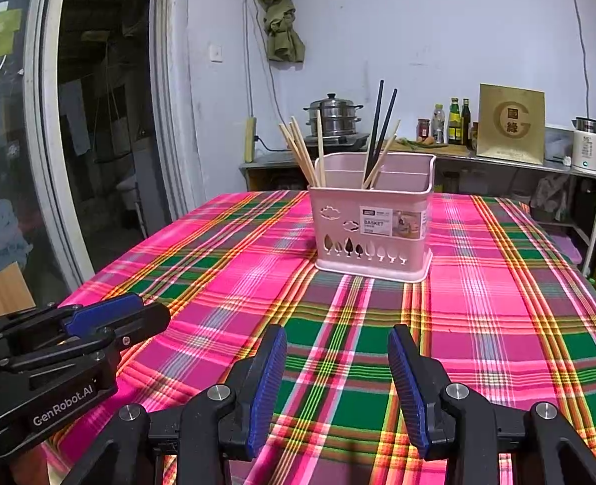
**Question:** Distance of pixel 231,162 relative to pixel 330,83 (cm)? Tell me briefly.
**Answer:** approx 74.7 centimeters

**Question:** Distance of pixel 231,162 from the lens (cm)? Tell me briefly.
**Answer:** Roughly 144.4 centimeters.

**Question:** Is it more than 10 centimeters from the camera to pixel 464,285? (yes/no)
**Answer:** Yes.

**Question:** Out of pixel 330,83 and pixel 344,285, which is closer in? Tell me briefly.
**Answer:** The closer one is pixel 344,285.

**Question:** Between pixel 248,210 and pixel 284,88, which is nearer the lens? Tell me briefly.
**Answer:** I'd say pixel 248,210.

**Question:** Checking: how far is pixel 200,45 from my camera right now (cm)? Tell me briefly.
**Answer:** 113.3 centimeters, roughly.

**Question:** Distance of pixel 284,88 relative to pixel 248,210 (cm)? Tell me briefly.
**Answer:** The distance is about 137.8 centimeters.

